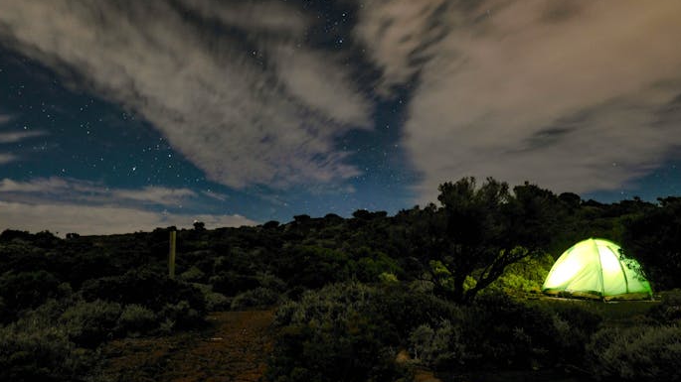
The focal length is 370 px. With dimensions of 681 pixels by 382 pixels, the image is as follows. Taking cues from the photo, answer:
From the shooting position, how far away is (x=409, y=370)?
154 inches

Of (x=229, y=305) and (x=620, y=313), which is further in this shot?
(x=229, y=305)

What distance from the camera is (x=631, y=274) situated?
1271 centimetres

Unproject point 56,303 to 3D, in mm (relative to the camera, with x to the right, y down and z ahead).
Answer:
(-8024, 3183, 10261)

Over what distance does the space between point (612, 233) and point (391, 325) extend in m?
17.9

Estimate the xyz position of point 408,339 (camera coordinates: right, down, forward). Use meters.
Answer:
(1.28, 2.84, 7.04)

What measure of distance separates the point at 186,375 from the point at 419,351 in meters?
4.01

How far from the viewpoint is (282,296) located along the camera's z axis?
14.4 m

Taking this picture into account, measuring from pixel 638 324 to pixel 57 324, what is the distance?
40.0 feet

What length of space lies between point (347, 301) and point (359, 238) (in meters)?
19.2

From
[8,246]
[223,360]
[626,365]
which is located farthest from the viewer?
[8,246]

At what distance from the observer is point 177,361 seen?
696 cm

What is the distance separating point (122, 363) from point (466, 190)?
8273 millimetres

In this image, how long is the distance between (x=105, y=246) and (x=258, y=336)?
27136mm

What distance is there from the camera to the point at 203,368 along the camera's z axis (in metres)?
6.57

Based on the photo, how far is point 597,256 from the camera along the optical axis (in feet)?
43.8

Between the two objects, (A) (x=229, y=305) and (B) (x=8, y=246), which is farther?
(B) (x=8, y=246)

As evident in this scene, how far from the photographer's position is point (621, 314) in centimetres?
984

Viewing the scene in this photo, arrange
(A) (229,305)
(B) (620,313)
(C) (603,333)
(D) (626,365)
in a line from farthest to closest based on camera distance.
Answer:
(A) (229,305) > (B) (620,313) > (C) (603,333) > (D) (626,365)

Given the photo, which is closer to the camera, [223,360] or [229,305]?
[223,360]

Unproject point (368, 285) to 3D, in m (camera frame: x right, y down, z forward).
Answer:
(1.04, 3.58, 13.94)

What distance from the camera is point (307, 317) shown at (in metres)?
9.55

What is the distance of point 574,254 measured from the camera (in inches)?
555
